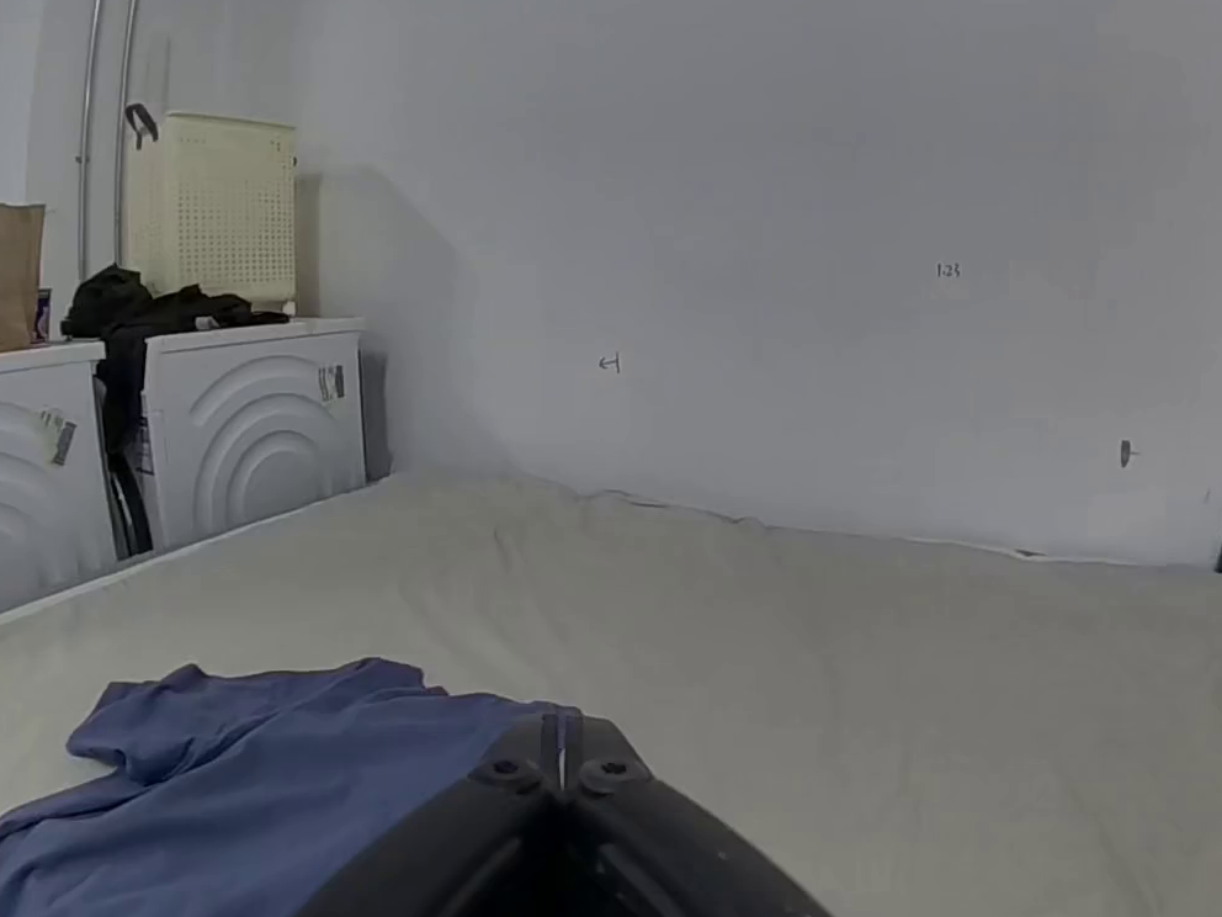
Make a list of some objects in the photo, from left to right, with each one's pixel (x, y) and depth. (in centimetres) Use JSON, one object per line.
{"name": "black cloth", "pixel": [115, 307], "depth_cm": 124.6}
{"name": "cream plastic basket", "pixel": [210, 201], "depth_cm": 142.6}
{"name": "white washing machine", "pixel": [240, 427], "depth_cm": 129.5}

